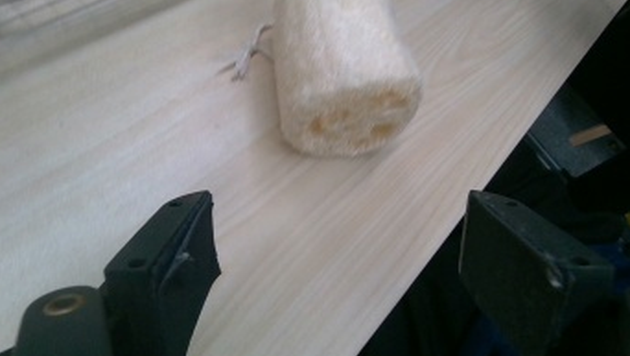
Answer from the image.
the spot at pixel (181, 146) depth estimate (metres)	0.179
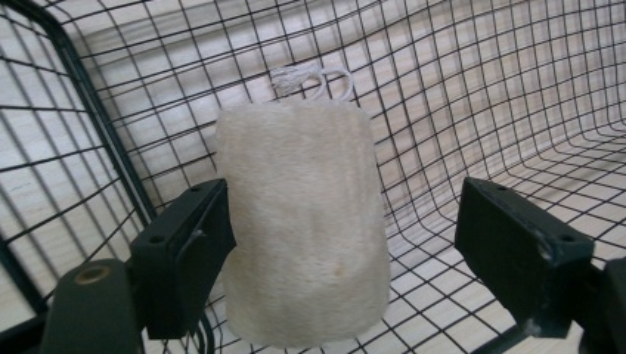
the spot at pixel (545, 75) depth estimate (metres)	0.194
